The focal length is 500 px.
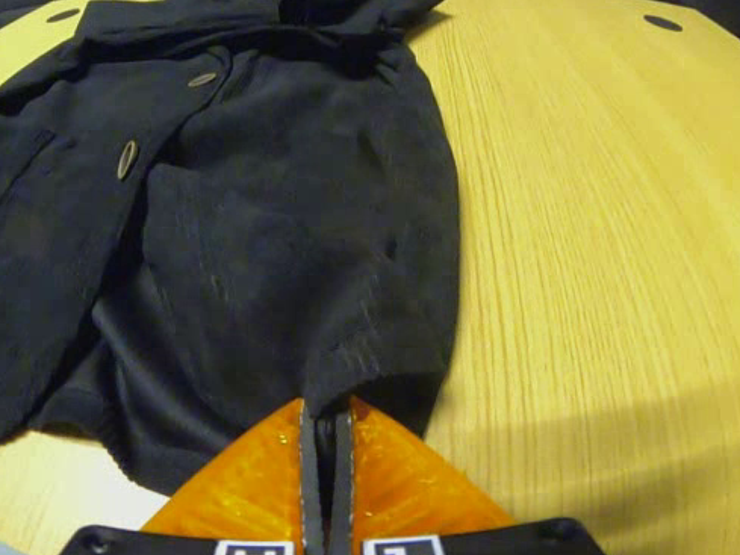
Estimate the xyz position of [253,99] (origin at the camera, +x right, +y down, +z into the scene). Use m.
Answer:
(-0.074, -0.132, 0.299)

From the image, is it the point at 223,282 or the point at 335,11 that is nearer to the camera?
the point at 223,282

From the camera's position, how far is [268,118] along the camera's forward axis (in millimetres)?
292

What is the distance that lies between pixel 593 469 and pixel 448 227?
0.141m

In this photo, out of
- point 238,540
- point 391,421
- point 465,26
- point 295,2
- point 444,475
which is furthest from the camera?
point 465,26

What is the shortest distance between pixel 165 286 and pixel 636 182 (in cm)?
27.3

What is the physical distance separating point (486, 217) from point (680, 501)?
0.599 ft

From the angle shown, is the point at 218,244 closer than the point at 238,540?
No

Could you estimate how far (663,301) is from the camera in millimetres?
213

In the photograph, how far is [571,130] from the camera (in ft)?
1.007

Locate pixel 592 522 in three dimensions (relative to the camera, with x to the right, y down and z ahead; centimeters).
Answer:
(8.4, 10.2, 14.8)

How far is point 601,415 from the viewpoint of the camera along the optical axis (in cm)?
17.7

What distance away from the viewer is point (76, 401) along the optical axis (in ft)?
0.565

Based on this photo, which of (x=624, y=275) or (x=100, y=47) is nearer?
(x=624, y=275)

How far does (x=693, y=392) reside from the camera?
0.179m

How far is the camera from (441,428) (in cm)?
17.7

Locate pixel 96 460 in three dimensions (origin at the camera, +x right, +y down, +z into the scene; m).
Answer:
(-0.104, 0.085, 0.162)

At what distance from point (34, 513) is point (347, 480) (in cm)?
13.7

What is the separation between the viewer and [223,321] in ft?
0.626

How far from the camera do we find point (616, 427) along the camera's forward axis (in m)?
0.173

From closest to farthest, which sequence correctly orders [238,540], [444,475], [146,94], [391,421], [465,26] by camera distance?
1. [238,540]
2. [444,475]
3. [391,421]
4. [146,94]
5. [465,26]

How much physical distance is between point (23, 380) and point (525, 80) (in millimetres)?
407

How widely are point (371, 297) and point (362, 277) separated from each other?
0.043 ft
